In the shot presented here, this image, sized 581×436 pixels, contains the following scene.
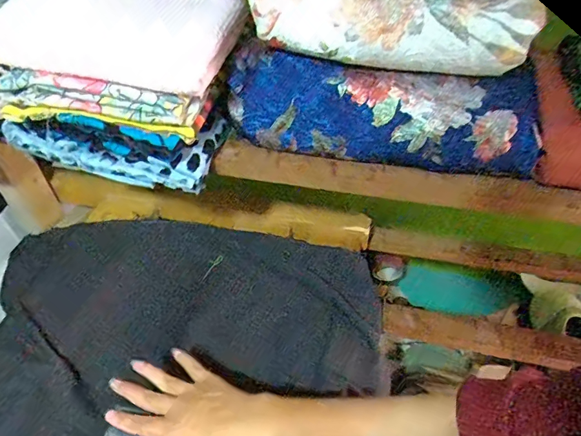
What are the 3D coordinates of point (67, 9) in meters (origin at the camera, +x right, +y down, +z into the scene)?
(-0.198, -0.185, 0.374)

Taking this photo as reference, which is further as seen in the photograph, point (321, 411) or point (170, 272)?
point (170, 272)

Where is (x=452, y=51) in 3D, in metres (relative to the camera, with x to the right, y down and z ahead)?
(0.132, -0.137, 0.345)

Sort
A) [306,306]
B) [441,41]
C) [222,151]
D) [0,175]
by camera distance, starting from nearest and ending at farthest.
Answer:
[441,41]
[222,151]
[306,306]
[0,175]

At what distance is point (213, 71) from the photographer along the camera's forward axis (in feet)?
1.278

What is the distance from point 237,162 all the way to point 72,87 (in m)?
0.162

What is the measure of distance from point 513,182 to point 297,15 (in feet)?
0.838

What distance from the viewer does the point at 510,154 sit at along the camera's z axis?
37.5 centimetres

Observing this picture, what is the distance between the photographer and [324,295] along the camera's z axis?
1.831ft

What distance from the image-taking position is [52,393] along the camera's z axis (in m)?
0.486

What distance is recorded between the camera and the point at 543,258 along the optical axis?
0.622 meters

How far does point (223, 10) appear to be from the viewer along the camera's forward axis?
40.3 centimetres

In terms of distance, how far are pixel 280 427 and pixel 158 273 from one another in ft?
0.953

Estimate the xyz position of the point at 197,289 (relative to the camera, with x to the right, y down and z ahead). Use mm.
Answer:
(-128, 98, 576)

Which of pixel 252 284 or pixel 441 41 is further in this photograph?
pixel 252 284

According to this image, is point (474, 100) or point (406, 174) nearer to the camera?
point (474, 100)

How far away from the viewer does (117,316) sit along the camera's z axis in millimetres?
555

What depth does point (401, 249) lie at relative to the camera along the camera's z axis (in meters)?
0.665

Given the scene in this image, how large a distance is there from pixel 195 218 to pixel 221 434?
37.5cm

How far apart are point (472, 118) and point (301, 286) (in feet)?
0.990

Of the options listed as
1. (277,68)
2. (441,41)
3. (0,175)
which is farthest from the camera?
(0,175)

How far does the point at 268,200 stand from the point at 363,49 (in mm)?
326

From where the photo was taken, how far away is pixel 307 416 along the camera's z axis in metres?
0.389
